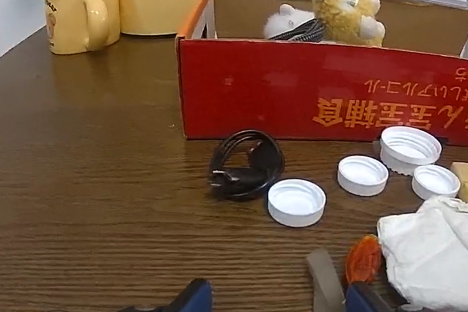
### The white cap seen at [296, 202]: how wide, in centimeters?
3.0

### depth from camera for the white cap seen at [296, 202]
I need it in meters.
0.211

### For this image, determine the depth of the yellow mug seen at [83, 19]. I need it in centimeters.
40.1

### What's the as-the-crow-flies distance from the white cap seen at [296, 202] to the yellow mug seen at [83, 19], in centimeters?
36.1

